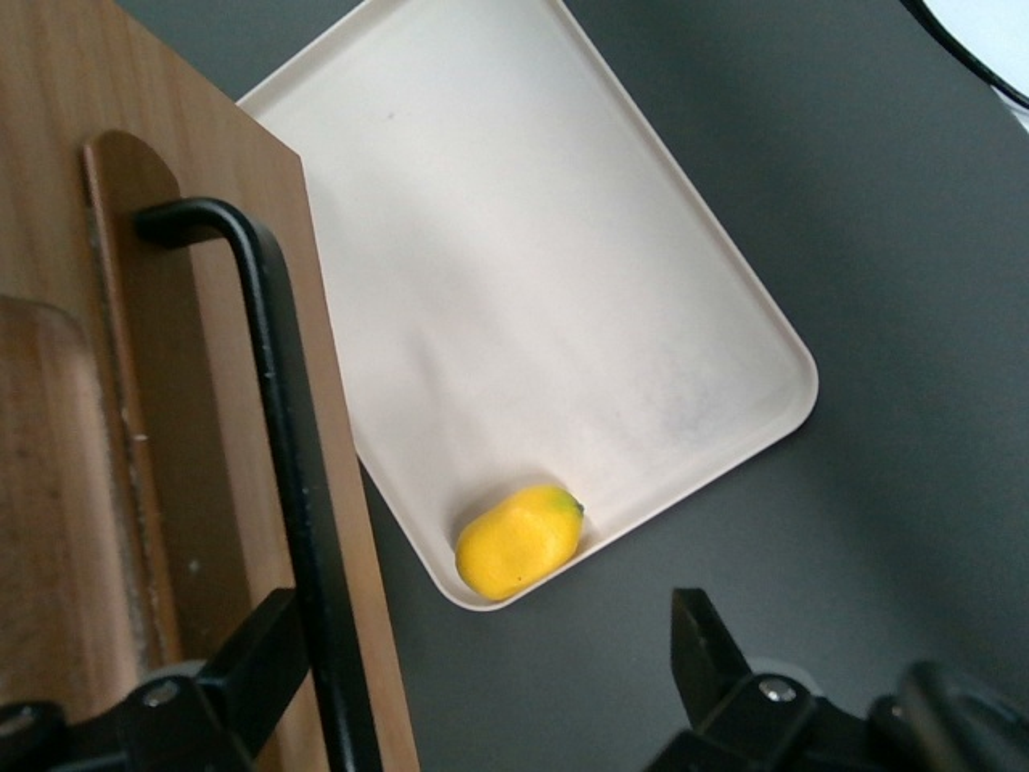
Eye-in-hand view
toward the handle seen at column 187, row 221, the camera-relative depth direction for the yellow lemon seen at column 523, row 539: closer
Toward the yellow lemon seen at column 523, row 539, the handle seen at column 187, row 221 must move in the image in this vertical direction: down.
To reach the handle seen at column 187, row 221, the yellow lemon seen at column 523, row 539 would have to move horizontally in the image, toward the left.
